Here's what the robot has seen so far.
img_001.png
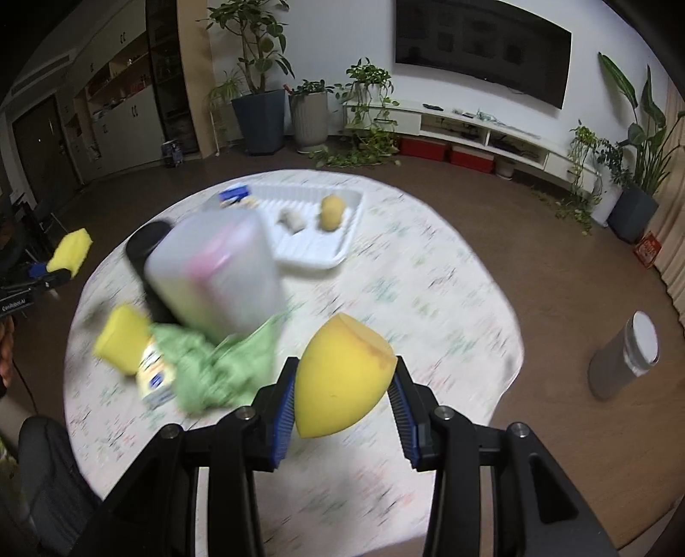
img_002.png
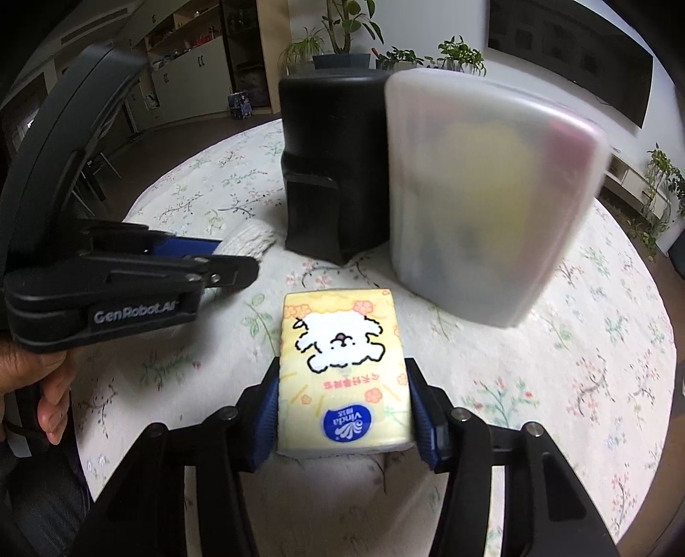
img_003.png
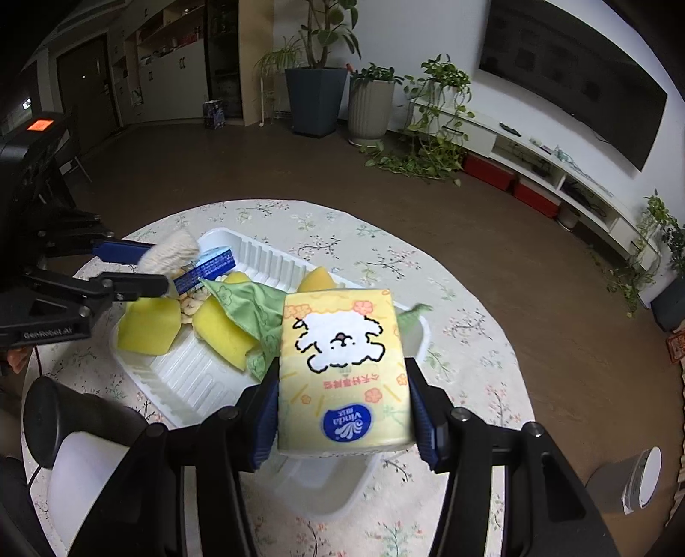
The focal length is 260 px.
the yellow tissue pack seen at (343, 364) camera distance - 10 centimeters
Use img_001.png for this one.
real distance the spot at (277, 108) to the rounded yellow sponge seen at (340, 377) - 215 centimeters
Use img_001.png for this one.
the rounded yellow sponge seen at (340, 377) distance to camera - 9 centimeters
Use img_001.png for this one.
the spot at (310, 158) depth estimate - 173 centimeters
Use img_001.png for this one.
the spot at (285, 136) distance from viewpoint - 200 centimeters
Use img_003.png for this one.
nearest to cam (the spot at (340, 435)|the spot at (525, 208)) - the spot at (340, 435)
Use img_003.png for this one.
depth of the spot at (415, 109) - 118 centimeters
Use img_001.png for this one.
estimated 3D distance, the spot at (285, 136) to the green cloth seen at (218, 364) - 237 centimeters
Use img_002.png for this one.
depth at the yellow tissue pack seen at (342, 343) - 11 centimeters
